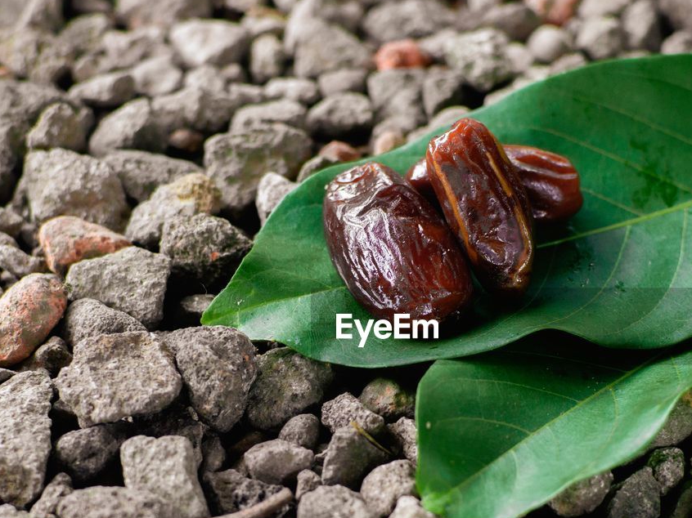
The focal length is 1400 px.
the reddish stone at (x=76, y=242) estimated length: 2.0 centimetres
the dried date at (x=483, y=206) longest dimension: 3.8 centimetres
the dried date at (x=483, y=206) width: 1.8 centimetres
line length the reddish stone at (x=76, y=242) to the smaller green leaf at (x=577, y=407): 12.3 centimetres
